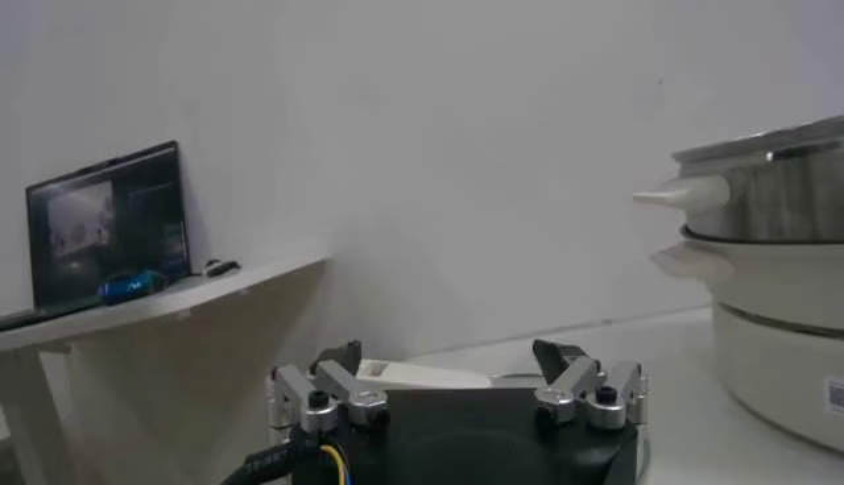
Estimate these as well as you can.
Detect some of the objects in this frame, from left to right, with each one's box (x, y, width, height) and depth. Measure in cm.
black laptop: [0, 141, 190, 190], 84.0 cm
white plastic object: [356, 360, 136, 29], 42.7 cm
white plastic object: [633, 175, 98, 37], 32.5 cm
white electric steamer pot: [634, 117, 210, 334], 29.2 cm
white plastic object: [651, 242, 85, 43], 35.4 cm

